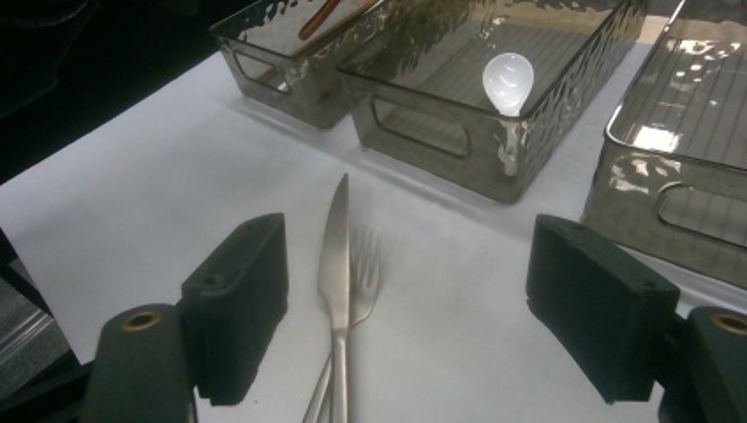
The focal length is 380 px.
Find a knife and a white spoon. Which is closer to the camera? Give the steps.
Knife: at (335, 247), depth ≈ 25.9 cm
White spoon: at (510, 71), depth ≈ 33.6 cm
Depths: 25.9 < 33.6
Closer: knife
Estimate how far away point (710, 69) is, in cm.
31.8
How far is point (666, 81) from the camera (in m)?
0.318
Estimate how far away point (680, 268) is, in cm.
21.8
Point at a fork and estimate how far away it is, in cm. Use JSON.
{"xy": [367, 242], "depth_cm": 27.7}
